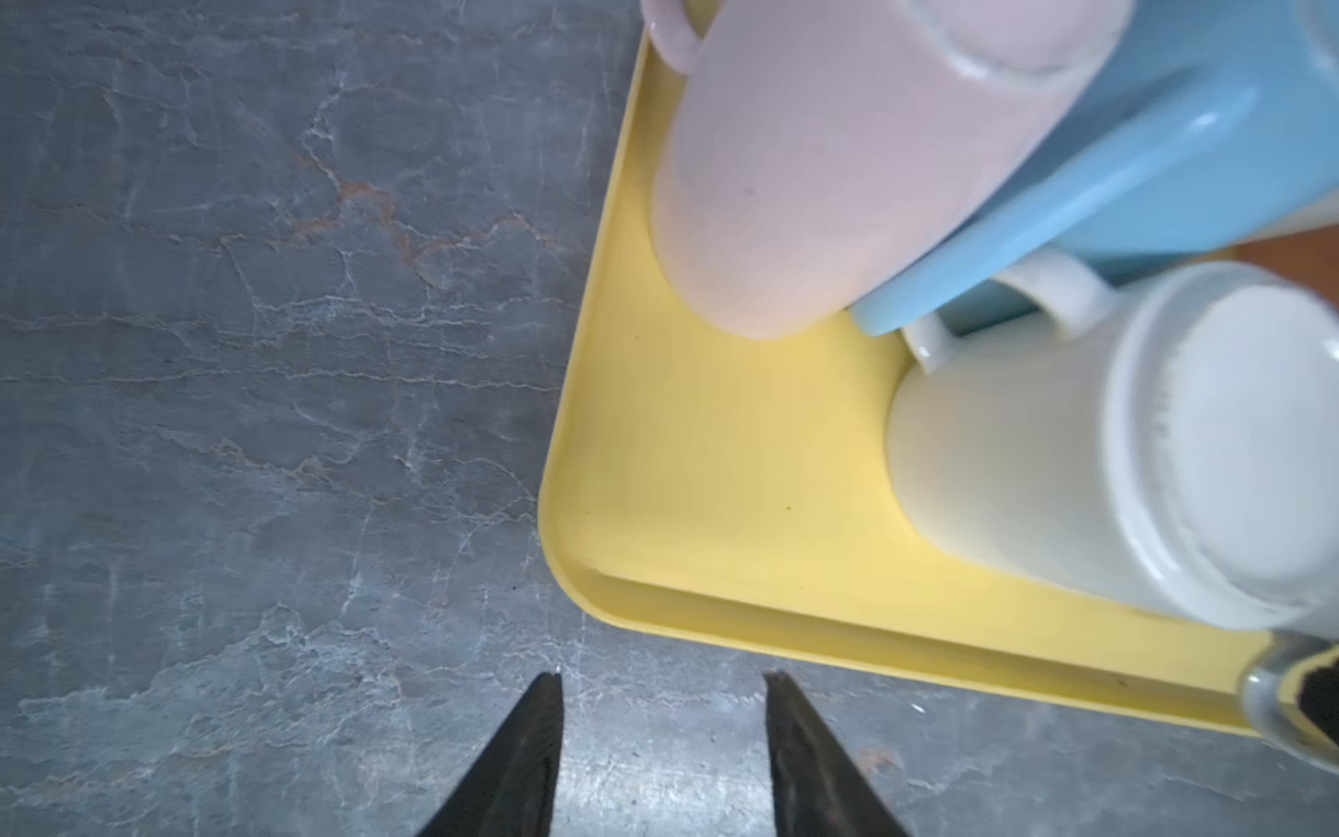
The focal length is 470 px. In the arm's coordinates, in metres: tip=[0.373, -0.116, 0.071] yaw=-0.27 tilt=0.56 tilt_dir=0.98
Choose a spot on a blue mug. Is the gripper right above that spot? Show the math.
Blue mug: at (1158, 145)
Spot straight below the gripper: (627, 613)
Gap right in the image ≈ 0.101 m
Gap up in the image ≈ 0.106 m
Image right, in the arm's axes = (cos(yaw), sin(yaw)) = (cos(-0.27), sin(-0.27)) = (0.964, -0.267)
Image up, in the arm's axes = (-sin(yaw), cos(yaw)) = (0.267, 0.964)
Move = gap right × image right + gap up × image up = 0.101 × (0.964, -0.267) + 0.106 × (0.267, 0.964) = (0.126, 0.075) m
New position = tip + move = (0.373, -0.116) + (0.126, 0.075) = (0.499, -0.041) m
Distance to move = √(0.126² + 0.075²) = 0.147 m
Lined up (within 0.02 m)? 0.147 ≥ 0.02, so no
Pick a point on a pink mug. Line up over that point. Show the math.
Pink mug: at (798, 182)
Spot straight below the gripper: (627, 613)
Gap right in the image ≈ 0.027 m
Gap up in the image ≈ 0.098 m
Image right, in the arm's axes = (cos(yaw), sin(yaw)) = (cos(-0.27), sin(-0.27)) = (0.964, -0.267)
Image up, in the arm's axes = (-sin(yaw), cos(yaw)) = (0.267, 0.964)
Move = gap right × image right + gap up × image up = 0.027 × (0.964, -0.267) + 0.098 × (0.267, 0.964) = (0.052, 0.087) m
New position = tip + move = (0.373, -0.116) + (0.052, 0.087) = (0.425, -0.029) m
Distance to move = √(0.052² + 0.087²) = 0.101 m
Lined up before the move (within 0.02 m)? 0.101 ≥ 0.02, so no
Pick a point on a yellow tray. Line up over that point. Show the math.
Yellow tray: at (724, 471)
Spot straight below the gripper: (627, 613)
Gap right in the image ≈ 0.036 m
Gap up in the image ≈ 0.040 m
Image right, in the arm's axes = (cos(yaw), sin(yaw)) = (cos(-0.27), sin(-0.27)) = (0.964, -0.267)
Image up, in the arm's axes = (-sin(yaw), cos(yaw)) = (0.267, 0.964)
Move = gap right × image right + gap up × image up = 0.036 × (0.964, -0.267) + 0.040 × (0.267, 0.964) = (0.045, 0.029) m
New position = tip + move = (0.373, -0.116) + (0.045, 0.029) = (0.418, -0.087) m
Distance to move = √(0.045² + 0.029²) = 0.054 m
Lined up before the move (within 0.02 m)? 0.054 ≥ 0.02, so no
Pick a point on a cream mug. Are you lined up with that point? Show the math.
Cream mug: at (1158, 448)
Spot straight below the gripper: (627, 613)
Gap right in the image ≈ 0.108 m
Gap up in the image ≈ 0.047 m
Image right, in the arm's axes = (cos(yaw), sin(yaw)) = (cos(-0.27), sin(-0.27)) = (0.964, -0.267)
Image up, in the arm's axes = (-sin(yaw), cos(yaw)) = (0.267, 0.964)
Move = gap right × image right + gap up × image up = 0.108 × (0.964, -0.267) + 0.047 × (0.267, 0.964) = (0.117, 0.016) m
New position = tip + move = (0.373, -0.116) + (0.117, 0.016) = (0.490, -0.100) m
Distance to move = √(0.117² + 0.016²) = 0.118 m
Lined up (within 0.02 m)? 0.118 ≥ 0.02, so no
